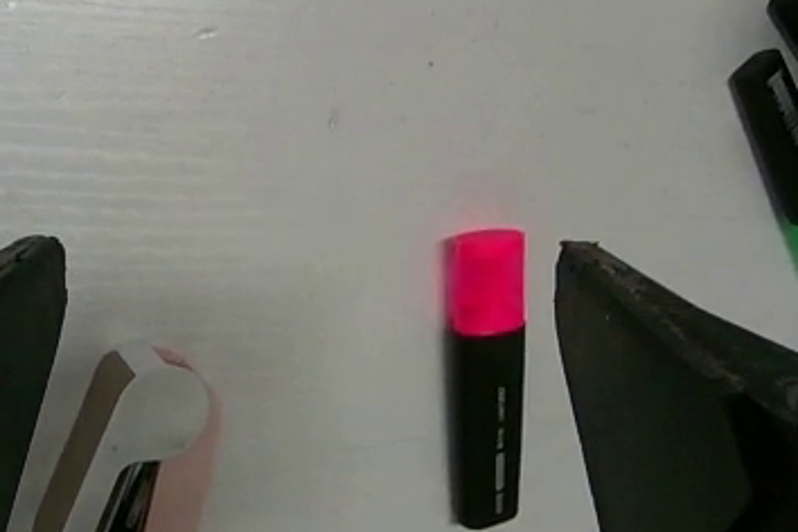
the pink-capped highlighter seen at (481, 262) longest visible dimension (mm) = 107
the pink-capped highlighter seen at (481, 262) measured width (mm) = 26
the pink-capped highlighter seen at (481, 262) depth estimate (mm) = 295
